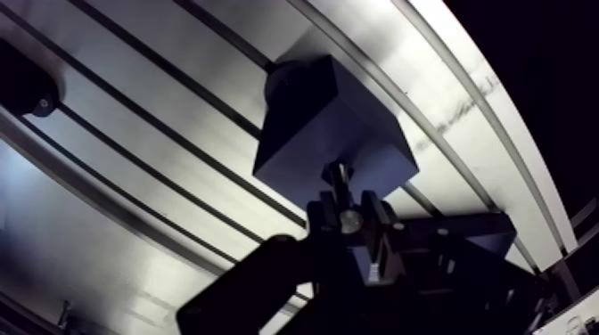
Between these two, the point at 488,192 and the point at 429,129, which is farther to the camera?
the point at 488,192

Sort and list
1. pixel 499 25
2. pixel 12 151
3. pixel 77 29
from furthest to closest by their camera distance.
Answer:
1. pixel 499 25
2. pixel 12 151
3. pixel 77 29

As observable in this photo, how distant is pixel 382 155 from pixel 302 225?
0.160m

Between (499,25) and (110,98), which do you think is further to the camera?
(499,25)

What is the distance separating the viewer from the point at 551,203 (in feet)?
0.998

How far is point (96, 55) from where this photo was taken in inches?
9.26

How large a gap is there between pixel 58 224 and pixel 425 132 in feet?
1.364

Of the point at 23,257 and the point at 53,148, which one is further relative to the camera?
the point at 23,257

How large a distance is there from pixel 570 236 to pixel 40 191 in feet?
2.181

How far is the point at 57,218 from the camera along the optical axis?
1.118 feet

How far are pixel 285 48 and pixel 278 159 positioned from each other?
8.5cm

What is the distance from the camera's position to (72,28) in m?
0.219

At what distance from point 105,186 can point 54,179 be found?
0.060 meters

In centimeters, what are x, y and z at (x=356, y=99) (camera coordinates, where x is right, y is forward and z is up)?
(4.2, 19.7, 4.2)

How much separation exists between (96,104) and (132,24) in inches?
3.29

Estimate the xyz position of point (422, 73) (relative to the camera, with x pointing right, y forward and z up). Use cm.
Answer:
(10.2, 23.4, 7.3)

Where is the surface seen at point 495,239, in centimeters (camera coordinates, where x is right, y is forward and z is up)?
(23.3, 32.6, -7.6)

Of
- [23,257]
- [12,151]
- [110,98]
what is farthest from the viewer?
[23,257]

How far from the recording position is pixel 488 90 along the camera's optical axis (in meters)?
0.236

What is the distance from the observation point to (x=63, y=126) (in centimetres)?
27.7

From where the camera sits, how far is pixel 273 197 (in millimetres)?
317

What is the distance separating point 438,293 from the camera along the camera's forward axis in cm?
8.6

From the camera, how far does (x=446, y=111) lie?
0.251 metres
